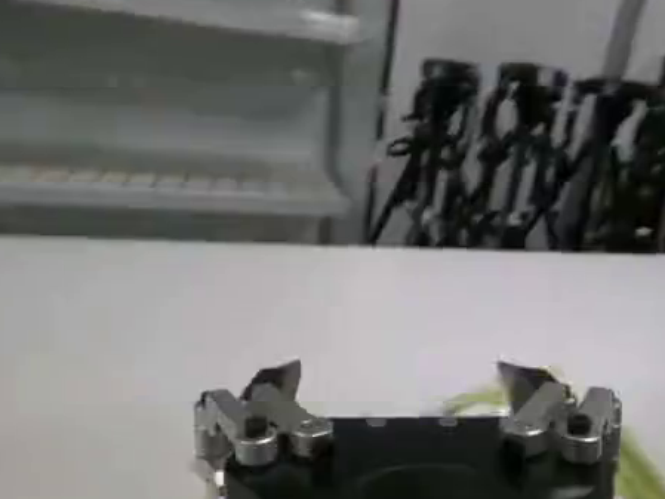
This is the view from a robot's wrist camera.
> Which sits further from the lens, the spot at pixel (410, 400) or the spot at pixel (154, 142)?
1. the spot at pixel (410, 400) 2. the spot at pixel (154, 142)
2
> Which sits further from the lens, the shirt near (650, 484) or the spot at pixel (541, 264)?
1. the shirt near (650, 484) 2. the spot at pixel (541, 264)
2
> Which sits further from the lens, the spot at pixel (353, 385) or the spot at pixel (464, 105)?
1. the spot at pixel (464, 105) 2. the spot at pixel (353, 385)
1
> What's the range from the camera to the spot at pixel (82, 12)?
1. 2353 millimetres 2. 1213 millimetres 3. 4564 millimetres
2
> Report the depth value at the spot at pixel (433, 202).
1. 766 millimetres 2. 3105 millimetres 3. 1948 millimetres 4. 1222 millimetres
4
